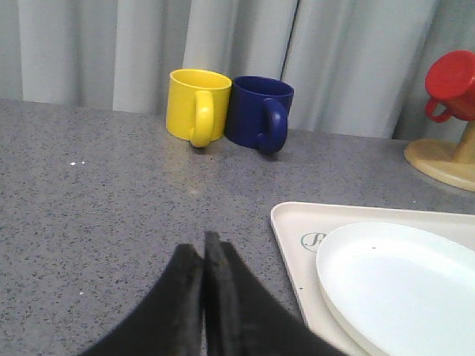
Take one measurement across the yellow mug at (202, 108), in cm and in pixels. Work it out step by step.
Real span ≈ 8.4 cm
Endpoints: (167, 104), (226, 111)
Span in pixels = √((226 - 167)² + (111 - 104)²) = 59 px
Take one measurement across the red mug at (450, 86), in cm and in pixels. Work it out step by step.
Real span ≈ 8.0 cm
Endpoints: (450, 52), (450, 115)
Span in pixels = 115 - 52 = 63 px
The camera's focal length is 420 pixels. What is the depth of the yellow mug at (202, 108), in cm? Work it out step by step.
Distance from the camera = focal length · real span / span in pixels = 420 · 8.4 / 59 = 59.8 cm
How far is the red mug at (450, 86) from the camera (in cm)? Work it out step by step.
Distance from the camera = focal length · real span / span in pixels = 420 · 8.0 / 63 = 53.3 cm
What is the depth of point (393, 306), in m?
0.355
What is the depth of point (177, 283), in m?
0.096
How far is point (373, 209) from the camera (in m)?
0.471
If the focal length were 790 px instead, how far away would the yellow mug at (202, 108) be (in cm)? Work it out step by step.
Distance from the camera = focal length · real span / span in pixels = 790 · 8.4 / 59 = 112.5 cm
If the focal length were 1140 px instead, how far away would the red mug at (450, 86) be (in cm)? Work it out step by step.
Distance from the camera = focal length · real span / span in pixels = 1140 · 8.0 / 63 = 144.8 cm
